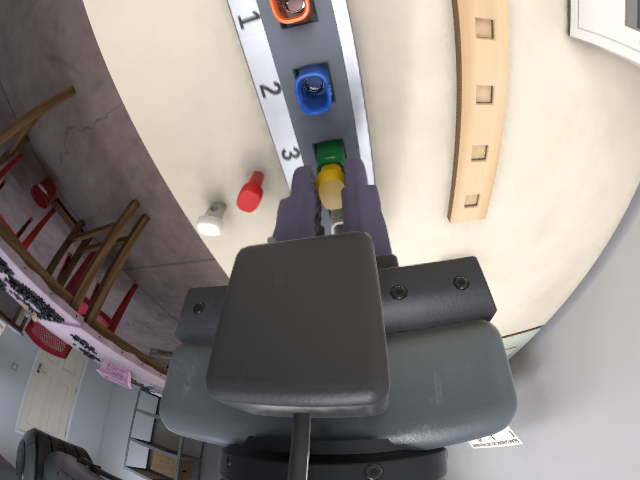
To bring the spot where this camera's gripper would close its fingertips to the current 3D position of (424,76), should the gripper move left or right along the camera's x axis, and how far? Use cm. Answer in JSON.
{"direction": "right", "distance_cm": 6.6}

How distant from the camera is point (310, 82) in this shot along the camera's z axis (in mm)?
150

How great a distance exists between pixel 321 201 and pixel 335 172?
0.019 metres

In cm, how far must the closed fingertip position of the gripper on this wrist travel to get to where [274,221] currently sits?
11.5

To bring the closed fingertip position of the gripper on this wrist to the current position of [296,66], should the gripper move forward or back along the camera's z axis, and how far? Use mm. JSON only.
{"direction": "back", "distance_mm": 22}

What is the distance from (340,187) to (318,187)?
1.2 centimetres

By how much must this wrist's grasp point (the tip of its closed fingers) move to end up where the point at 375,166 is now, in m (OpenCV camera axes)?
(0.038, -0.026, 0.055)

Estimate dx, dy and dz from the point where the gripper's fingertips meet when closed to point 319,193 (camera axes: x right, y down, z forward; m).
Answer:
(-0.007, 0.008, -0.006)

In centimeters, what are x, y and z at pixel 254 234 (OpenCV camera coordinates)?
(-6.7, -0.6, 26.9)

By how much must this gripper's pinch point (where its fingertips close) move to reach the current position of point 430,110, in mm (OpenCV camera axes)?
(75, -62, 17)

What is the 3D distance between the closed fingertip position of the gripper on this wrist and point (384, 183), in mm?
83

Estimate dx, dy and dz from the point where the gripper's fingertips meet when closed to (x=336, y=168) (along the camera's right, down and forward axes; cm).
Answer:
(0.3, -0.8, -0.1)

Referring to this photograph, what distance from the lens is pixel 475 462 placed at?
0.785m

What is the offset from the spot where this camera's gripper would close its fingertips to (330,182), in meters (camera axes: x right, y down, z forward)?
(-0.001, 0.003, -0.011)

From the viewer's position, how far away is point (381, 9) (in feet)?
0.400

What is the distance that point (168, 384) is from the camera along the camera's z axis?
6.0 cm

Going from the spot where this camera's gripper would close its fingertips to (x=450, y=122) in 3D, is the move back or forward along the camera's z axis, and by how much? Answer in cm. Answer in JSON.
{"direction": "forward", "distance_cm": 2.2}

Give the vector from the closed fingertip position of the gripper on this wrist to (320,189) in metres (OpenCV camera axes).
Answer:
(-0.007, 0.006, -0.008)

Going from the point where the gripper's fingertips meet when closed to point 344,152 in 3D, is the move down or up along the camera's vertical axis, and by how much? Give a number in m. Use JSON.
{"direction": "up", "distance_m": 0.025}

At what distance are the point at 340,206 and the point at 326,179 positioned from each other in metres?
0.020
